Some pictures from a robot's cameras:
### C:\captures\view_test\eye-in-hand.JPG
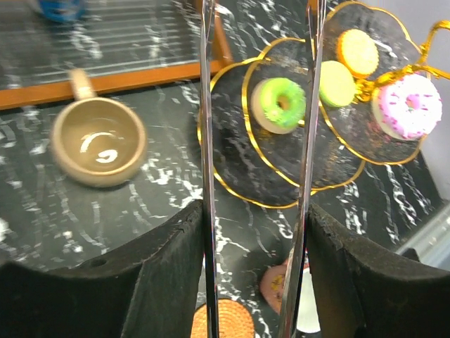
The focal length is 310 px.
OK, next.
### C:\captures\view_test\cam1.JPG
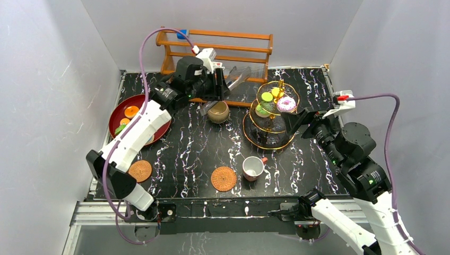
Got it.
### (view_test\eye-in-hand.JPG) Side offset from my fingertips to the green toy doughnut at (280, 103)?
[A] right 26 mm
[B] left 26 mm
[A]

